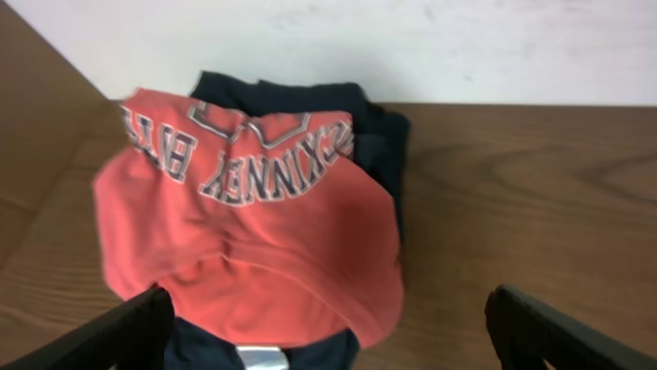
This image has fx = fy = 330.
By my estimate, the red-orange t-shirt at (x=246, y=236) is 28.4 cm from the camera.
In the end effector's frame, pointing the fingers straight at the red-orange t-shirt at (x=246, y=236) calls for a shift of 7.1 cm left and 9.2 cm down.
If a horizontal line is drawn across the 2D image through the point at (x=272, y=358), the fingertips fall above it.
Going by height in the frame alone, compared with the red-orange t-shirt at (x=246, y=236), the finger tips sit lower.
